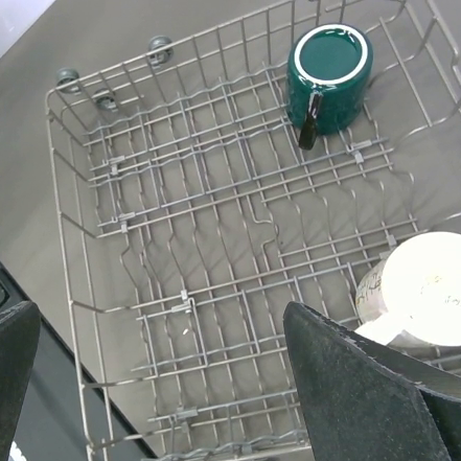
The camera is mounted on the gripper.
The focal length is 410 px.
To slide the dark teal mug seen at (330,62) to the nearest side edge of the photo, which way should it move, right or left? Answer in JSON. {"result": "right"}
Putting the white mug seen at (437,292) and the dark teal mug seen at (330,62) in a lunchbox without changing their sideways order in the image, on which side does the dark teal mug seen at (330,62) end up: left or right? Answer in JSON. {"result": "left"}
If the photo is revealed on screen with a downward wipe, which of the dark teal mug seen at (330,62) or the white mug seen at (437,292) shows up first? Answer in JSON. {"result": "the dark teal mug"}
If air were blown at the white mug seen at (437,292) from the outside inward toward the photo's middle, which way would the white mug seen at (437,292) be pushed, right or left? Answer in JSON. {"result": "left"}
